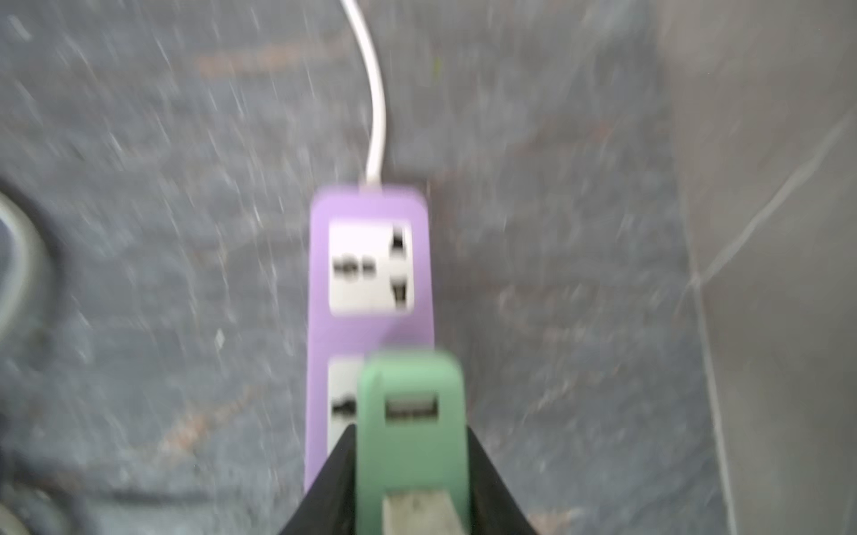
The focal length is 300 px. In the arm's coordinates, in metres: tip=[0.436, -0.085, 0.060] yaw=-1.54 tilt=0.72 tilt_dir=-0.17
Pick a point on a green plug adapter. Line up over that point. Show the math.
Green plug adapter: pixel (410, 417)
Where the gripper would land: (414, 439)
Offset right in the image ≈ -0.007 m
Offset up in the image ≈ 0.012 m
Image right, in the arm's axes = (cos(yaw), sin(yaw)) = (cos(-1.54), sin(-1.54)) = (0.031, -1.000)
Image up, in the arm's axes = (-sin(yaw), cos(yaw)) = (1.000, 0.031)
Move = offset right × image right + offset up × image up = -0.007 × (0.031, -1.000) + 0.012 × (1.000, 0.031) = (0.012, 0.007) m
New position = tip + move = (0.436, -0.085) + (0.012, 0.007) = (0.448, -0.078) m
Length of the move = √(0.012² + 0.007²) = 0.014 m
Already lined up (within 0.02 m)? 0.014 < 0.02, so yes
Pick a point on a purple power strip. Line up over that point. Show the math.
Purple power strip: pixel (370, 269)
Where the gripper would land: (414, 439)
Offset right in the image ≈ -0.016 m
Offset up in the image ≈ 0.055 m
Image right, in the arm's axes = (cos(yaw), sin(yaw)) = (cos(-1.54), sin(-1.54)) = (0.031, -1.000)
Image up, in the arm's axes = (-sin(yaw), cos(yaw)) = (1.000, 0.031)
Move = offset right × image right + offset up × image up = -0.016 × (0.031, -1.000) + 0.055 × (1.000, 0.031) = (0.055, 0.018) m
New position = tip + move = (0.436, -0.085) + (0.055, 0.018) = (0.491, -0.067) m
Length of the move = √(0.055² + 0.018²) = 0.058 m
Already lined up (within 0.02 m)? 0.058 ≥ 0.02, so no
